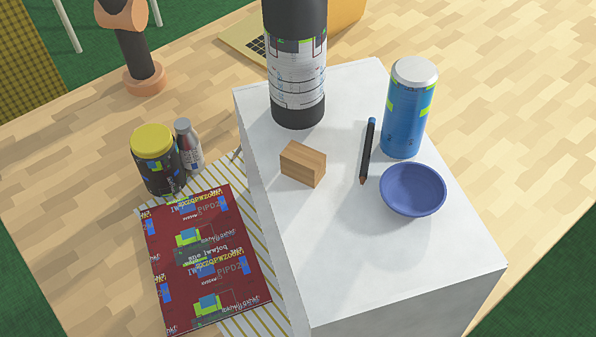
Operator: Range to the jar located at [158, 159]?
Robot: 83.9 centimetres
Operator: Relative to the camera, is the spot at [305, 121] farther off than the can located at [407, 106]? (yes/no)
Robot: yes
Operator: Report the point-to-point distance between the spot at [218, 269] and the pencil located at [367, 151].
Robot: 33.9 centimetres
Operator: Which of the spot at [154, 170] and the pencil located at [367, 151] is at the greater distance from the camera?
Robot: the spot at [154, 170]
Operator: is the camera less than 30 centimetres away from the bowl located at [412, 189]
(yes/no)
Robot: no
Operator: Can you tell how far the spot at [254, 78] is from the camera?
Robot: 112.7 centimetres
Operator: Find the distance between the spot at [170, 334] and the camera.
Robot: 75.5 centimetres
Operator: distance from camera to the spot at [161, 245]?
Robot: 85.1 centimetres
